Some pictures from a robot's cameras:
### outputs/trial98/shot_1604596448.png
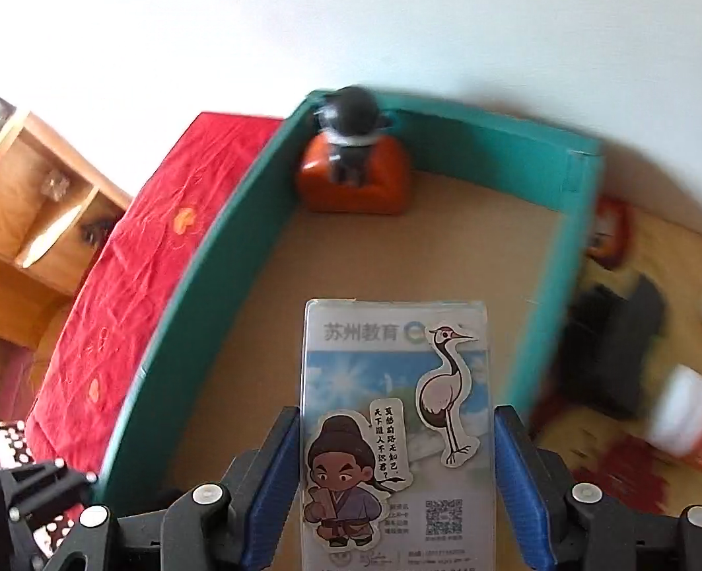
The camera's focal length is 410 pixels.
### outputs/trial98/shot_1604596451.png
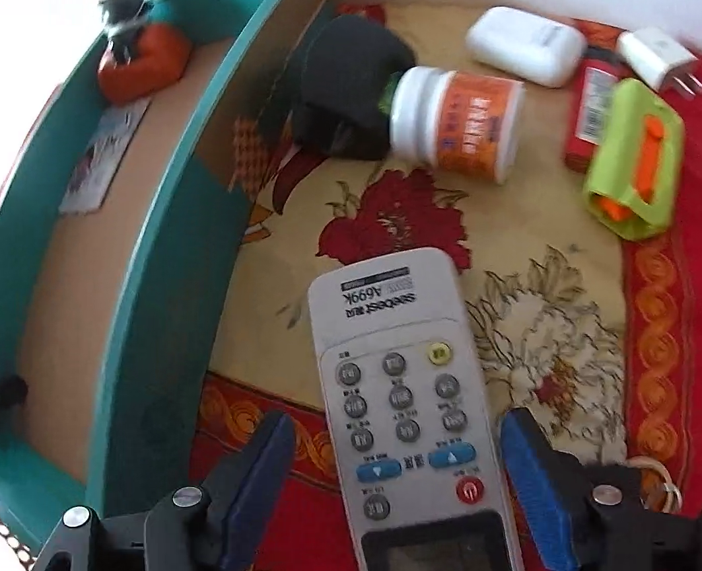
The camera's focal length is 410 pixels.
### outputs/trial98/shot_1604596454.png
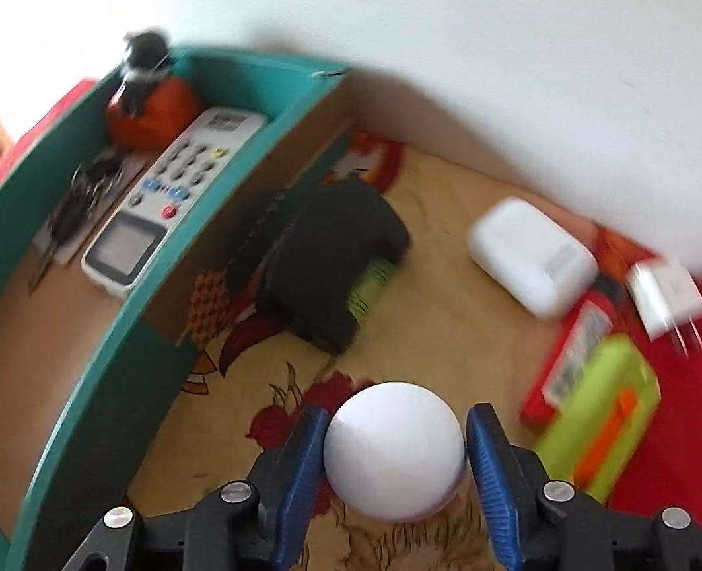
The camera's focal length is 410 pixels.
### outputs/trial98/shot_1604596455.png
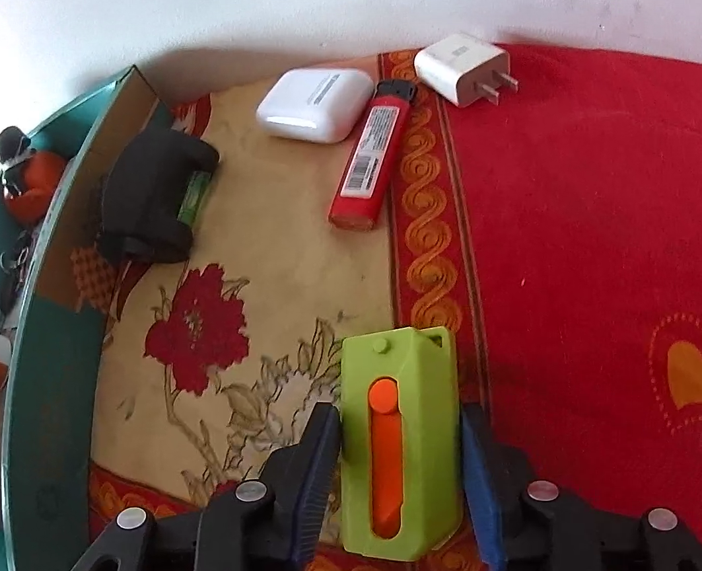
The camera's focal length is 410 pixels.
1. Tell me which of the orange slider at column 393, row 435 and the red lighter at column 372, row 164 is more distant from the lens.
the red lighter
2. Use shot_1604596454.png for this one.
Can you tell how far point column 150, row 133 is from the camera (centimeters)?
About 22.9cm.
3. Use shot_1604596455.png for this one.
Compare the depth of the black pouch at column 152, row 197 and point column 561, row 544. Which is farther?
Farther: the black pouch at column 152, row 197
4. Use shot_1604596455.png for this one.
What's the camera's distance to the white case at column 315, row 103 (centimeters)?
Roughly 17.5cm from the viewpoint.
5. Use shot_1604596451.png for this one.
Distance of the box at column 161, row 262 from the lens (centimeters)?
Approximately 13.0cm.
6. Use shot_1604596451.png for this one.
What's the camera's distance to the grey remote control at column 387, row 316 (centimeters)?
13.2cm from the camera.
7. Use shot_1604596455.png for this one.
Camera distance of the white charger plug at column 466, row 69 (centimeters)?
15.9cm or so.
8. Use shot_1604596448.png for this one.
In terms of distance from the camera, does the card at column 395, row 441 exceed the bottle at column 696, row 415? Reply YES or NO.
NO
